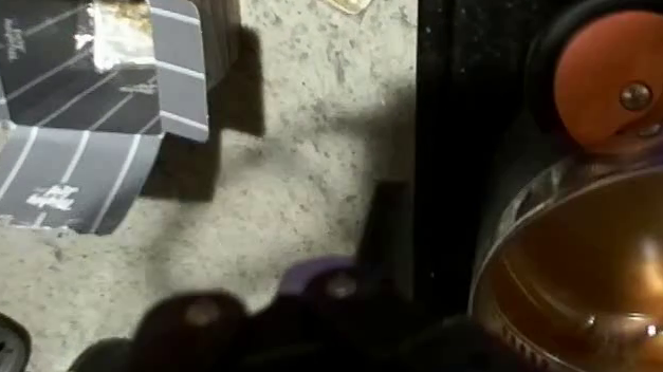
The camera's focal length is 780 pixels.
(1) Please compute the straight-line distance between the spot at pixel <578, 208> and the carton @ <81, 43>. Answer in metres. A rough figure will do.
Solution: approx. 0.33 m
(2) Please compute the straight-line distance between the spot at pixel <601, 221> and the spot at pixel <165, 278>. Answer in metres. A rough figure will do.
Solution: approx. 0.40 m
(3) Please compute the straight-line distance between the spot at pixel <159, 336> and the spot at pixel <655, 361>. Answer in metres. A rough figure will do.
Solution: approx. 0.31 m
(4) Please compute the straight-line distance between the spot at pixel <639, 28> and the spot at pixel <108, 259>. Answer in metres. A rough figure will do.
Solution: approx. 0.48 m
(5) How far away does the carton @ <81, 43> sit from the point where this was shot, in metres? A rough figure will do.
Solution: approx. 0.51 m
